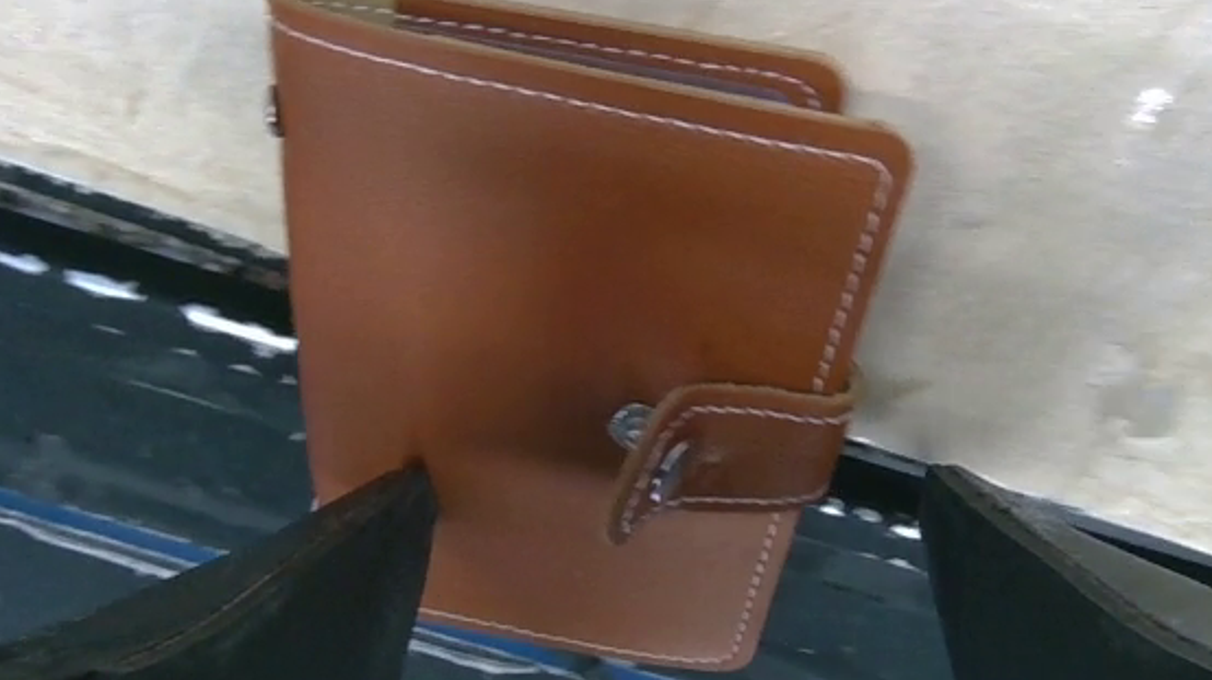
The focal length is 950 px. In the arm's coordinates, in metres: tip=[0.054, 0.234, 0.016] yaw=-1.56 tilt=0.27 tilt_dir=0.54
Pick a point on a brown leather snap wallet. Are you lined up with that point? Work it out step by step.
Brown leather snap wallet: at (591, 193)
Spot straight below the gripper: (670, 495)
Error right in the image ≈ -0.007 m
Error up in the image ≈ 0.054 m
Image right, in the arm's axes = (cos(yaw), sin(yaw)) = (cos(-1.56), sin(-1.56)) = (0.011, -1.000)
Image up, in the arm's axes = (-sin(yaw), cos(yaw)) = (1.000, 0.011)
Move = error right * image right + error up * image up = -0.007 * (0.011, -1.000) + 0.054 * (1.000, 0.011) = (0.054, 0.008) m
New position = tip + move = (0.054, 0.234) + (0.054, 0.008) = (0.108, 0.242) m
Length of the move = sqrt(0.054^2 + 0.008^2) = 0.055 m
Lined up (within 0.02 m)? 0.055 >= 0.02, so no
